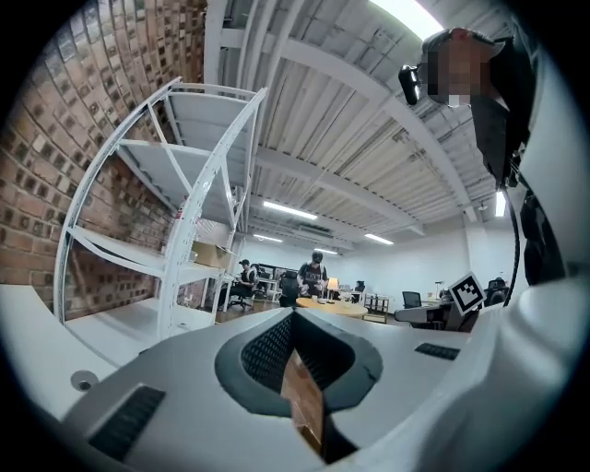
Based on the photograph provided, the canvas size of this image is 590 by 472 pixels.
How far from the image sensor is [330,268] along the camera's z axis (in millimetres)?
6122

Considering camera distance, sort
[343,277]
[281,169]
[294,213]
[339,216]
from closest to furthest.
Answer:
1. [281,169]
2. [294,213]
3. [339,216]
4. [343,277]

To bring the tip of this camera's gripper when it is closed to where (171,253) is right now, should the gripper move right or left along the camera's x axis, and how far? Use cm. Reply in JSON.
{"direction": "left", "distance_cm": 33.2}

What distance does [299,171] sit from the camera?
7.232 ft

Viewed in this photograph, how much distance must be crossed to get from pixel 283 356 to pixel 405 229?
5.165 meters

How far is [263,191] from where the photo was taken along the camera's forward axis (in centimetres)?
335.2

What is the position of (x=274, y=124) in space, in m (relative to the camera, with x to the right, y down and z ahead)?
(-0.310, -1.558, 1.675)

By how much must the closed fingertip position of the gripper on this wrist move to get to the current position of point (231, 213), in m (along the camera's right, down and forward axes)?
(-0.467, -0.201, 0.828)

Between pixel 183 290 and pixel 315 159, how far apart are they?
2.884m

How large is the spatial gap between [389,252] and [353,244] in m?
1.429

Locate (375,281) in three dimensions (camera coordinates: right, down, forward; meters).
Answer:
(2.909, 1.746, 4.541)

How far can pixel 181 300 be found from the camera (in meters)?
1.483

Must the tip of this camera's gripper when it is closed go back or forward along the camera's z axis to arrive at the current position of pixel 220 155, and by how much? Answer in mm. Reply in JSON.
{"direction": "forward", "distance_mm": 300}

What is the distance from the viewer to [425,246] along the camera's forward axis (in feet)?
11.212

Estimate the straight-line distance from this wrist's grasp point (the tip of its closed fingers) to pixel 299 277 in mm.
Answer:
2394

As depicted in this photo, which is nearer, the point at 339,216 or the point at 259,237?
the point at 339,216

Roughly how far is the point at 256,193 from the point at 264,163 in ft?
4.875

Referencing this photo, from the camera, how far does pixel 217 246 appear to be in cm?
82.1

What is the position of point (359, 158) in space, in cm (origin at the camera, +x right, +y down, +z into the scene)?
(101.8, -122.9, 197.5)

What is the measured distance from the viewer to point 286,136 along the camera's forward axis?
72.96 inches

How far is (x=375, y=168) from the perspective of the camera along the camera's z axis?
2090mm

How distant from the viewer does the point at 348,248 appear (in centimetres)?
530.3

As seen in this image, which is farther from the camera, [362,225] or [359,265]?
[359,265]

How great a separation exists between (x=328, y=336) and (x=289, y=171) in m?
2.371

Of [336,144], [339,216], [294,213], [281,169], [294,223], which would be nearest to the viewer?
[336,144]

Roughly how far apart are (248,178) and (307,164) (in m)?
1.405

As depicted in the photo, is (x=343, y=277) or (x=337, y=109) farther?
(x=343, y=277)
